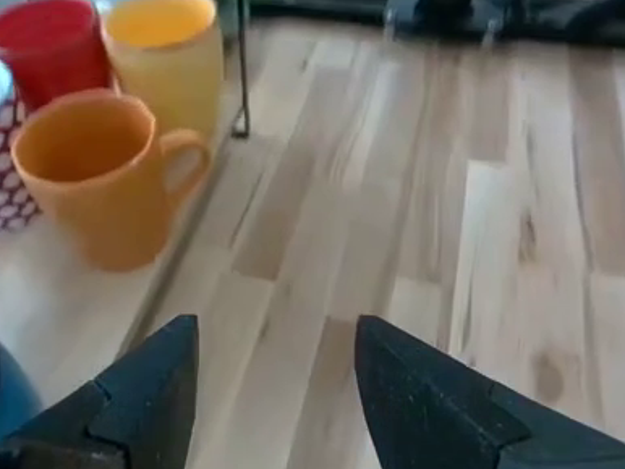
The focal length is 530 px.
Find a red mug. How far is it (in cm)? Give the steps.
Location: (44, 33)
Edge pixels: (5, 62), (100, 33)
Size in the image = √((100 − 5)² + (62 − 33)²) = 99 px
Physical size ≈ 7.0 cm
Distance = focal length × physical size / size in the image = 530 × 7.0 / 99 = 37.5 cm
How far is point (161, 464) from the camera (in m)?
0.070
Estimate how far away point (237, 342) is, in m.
0.383
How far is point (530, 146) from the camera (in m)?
0.478
